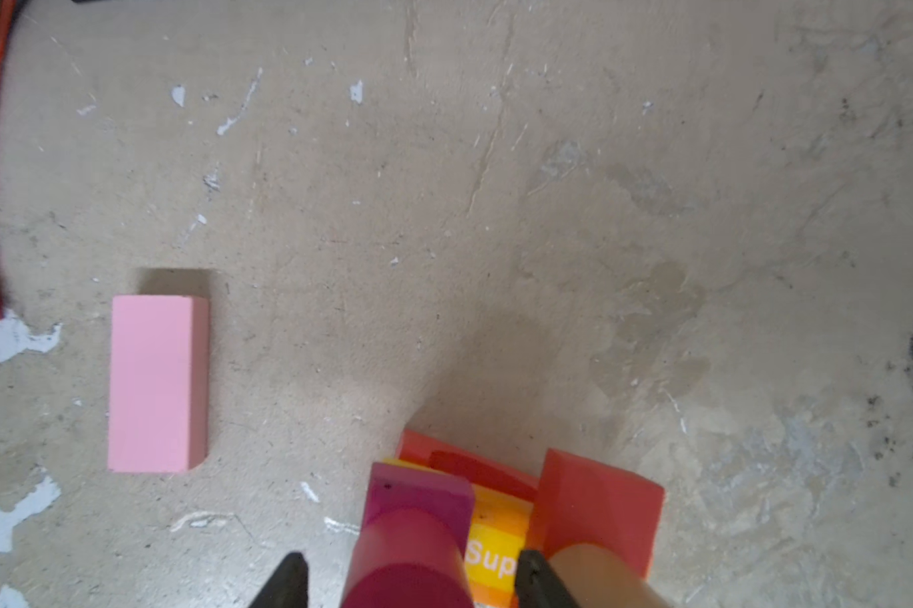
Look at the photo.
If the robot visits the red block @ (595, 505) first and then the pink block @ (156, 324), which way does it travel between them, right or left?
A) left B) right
A) left
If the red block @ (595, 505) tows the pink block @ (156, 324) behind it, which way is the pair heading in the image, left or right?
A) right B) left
A) right
